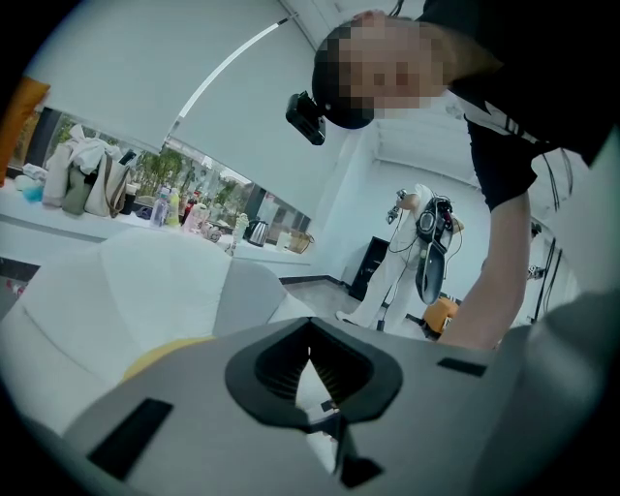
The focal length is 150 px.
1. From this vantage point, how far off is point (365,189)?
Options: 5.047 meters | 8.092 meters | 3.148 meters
3.148 meters
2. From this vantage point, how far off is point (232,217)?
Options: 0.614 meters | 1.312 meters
1.312 meters
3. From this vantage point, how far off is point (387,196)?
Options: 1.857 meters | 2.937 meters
2.937 meters
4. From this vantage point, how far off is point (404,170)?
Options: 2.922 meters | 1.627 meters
2.922 meters
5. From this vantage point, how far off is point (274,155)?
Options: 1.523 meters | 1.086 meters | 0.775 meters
1.523 meters
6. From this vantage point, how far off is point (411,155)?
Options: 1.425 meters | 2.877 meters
2.877 meters
